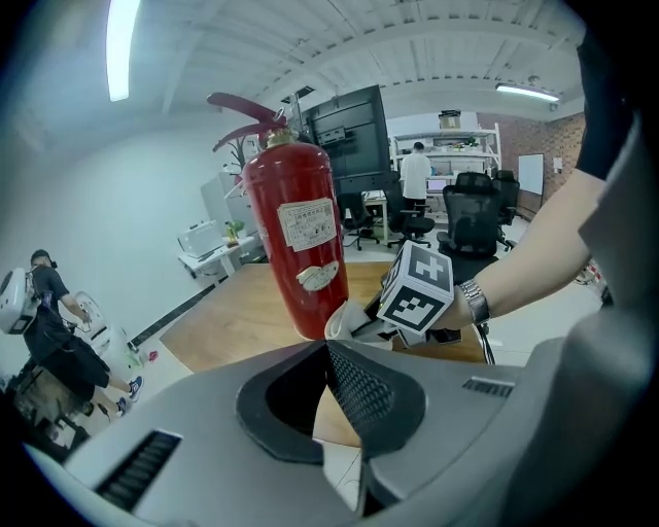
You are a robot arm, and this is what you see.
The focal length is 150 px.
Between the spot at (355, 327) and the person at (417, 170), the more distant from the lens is the person at (417, 170).
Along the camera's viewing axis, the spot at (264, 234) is eight inches out.
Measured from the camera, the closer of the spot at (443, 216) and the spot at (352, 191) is the spot at (352, 191).
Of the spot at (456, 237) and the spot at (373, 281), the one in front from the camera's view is the spot at (373, 281).
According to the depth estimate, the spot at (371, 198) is ninety-five inches from the camera.
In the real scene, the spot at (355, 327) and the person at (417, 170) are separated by one hundred inches, point to point.
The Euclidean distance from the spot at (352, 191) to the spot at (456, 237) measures forty inches.
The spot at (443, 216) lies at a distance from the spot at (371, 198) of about seventy-two inches.
